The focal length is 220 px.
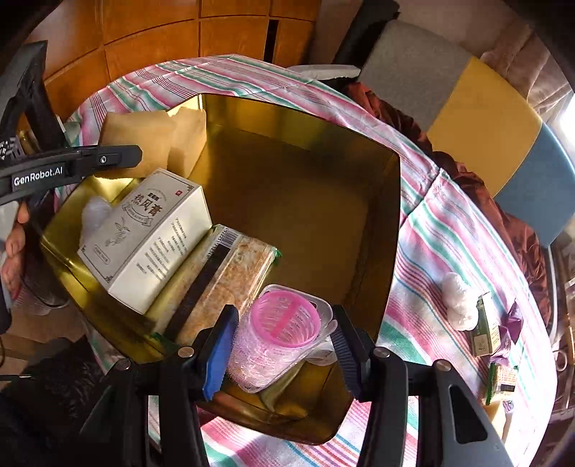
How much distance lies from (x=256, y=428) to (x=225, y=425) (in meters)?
0.06

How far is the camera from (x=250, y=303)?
14.7 centimetres

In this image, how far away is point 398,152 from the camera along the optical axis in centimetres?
30.4

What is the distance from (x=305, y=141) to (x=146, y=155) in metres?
0.19

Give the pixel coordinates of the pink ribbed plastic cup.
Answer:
(280, 334)

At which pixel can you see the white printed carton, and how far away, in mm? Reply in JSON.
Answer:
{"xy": [143, 229], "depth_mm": 121}

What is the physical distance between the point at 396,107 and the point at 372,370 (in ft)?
3.19

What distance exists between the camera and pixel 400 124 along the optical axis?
0.41 metres

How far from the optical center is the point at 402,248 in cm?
21.2

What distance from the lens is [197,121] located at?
8.07 inches

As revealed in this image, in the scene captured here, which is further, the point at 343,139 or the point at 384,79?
the point at 384,79

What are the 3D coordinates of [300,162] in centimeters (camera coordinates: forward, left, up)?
(25.2, -2.2, 10.7)

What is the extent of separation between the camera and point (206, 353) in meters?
0.07

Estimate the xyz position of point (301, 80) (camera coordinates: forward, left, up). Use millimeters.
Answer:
(407, -44, 404)

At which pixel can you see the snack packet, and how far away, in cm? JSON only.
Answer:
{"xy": [229, 280], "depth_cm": 14.6}

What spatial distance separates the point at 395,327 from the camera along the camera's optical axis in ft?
0.56

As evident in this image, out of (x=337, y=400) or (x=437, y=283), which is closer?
(x=337, y=400)

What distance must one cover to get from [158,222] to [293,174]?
0.16 metres

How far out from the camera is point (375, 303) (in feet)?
0.45

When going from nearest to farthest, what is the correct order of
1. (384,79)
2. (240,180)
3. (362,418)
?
(362,418)
(240,180)
(384,79)
